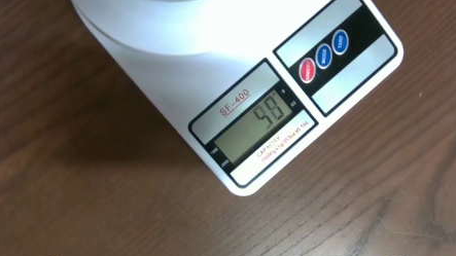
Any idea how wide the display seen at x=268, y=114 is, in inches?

0.7 in

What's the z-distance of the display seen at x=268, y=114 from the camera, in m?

0.217 m

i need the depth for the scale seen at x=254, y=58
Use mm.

213 mm

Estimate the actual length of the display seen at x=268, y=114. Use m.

0.051 m

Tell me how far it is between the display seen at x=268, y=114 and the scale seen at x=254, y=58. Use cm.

3.7 cm

